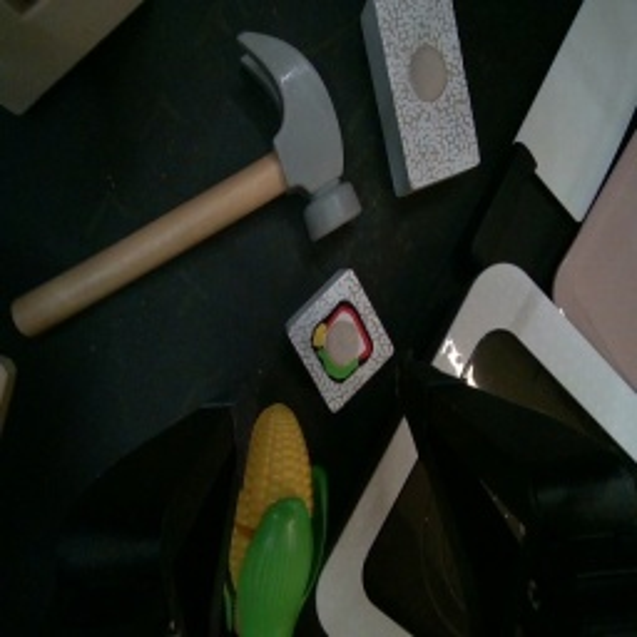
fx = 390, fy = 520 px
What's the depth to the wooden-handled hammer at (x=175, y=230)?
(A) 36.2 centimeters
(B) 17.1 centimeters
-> (B)
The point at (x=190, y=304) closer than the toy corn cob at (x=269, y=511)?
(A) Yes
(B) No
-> (B)
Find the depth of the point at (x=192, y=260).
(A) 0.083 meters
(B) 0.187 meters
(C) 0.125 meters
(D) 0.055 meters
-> (B)
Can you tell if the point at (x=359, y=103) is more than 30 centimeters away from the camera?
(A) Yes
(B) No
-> (B)
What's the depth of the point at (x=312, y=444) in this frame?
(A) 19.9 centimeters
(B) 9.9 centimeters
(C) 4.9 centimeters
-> (A)
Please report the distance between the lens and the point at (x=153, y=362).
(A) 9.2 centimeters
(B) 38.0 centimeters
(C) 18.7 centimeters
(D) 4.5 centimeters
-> (C)
